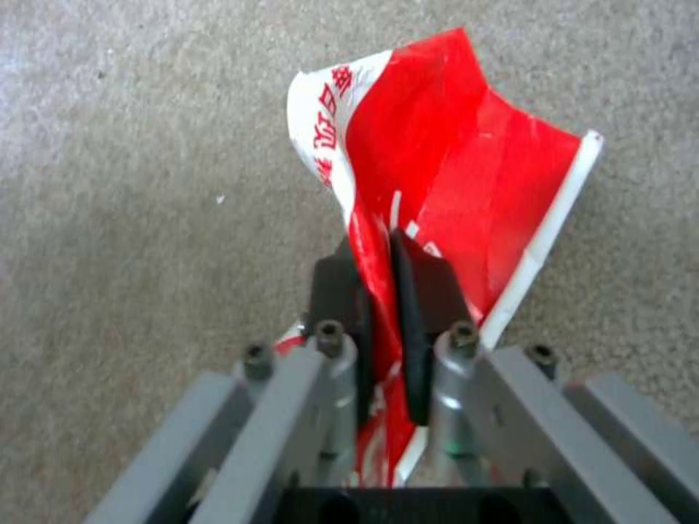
1. Judging by depth only, is point (459,428) nearer to the viewer than the red-and-white wrapper at (467,183)? Format: JSON
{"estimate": true}
2. Judging by depth only, is point (300,181) nearer to the viewer than point (468,249)? Format: JSON
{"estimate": false}
3. What distance separates point (520,183) from the camera in m? Round it. Format: JSON
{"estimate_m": 0.13}
4. What's the straight distance from the red-and-white wrapper at (467,183) over to point (459,428) in m? Round it. Format: JSON
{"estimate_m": 0.07}
5. Is the camera more than 0.3 m away from point (504,276)? Format: JSON
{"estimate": false}
6. Estimate the distance from the camera to point (512,323). Use m. Round it. Format: JSON
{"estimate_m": 0.13}
